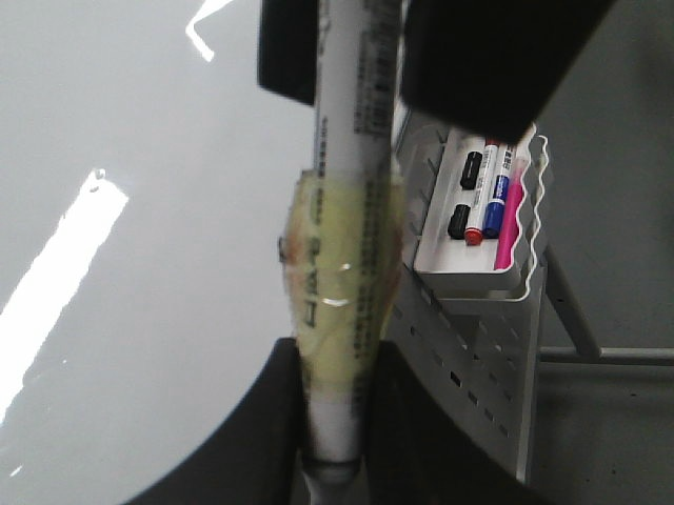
Of point (459, 236) and point (443, 83), which has the smaller depth?
Answer:
point (443, 83)
Of point (219, 227) and point (637, 350), which has the smaller depth?
Answer:
point (219, 227)
Of point (121, 447) and point (586, 387), which has the smaller depth?
Answer:
point (121, 447)
Give me the range from the camera to point (429, 129). I need it in inches.
Answer:
20.3
Work out how far point (121, 447) is from point (443, 83). I need it in inches.
Answer:
8.2
